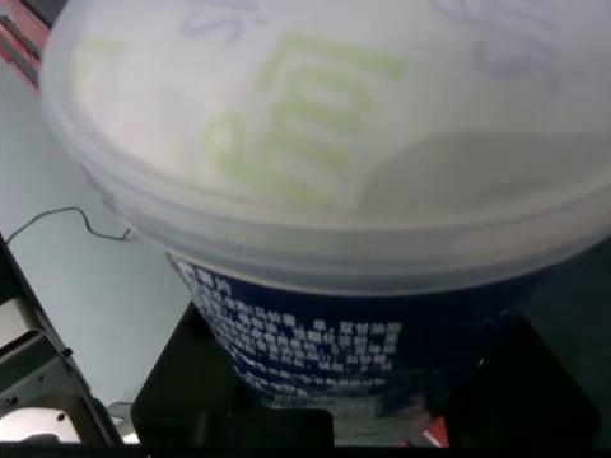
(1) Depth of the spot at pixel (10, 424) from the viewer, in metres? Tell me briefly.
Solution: Looks like 0.42 meters.
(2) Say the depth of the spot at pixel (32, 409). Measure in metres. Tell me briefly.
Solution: Roughly 0.43 meters.
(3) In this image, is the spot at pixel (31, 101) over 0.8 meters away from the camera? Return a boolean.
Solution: True
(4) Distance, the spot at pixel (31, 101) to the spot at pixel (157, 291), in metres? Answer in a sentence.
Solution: My estimate is 1.17 meters.
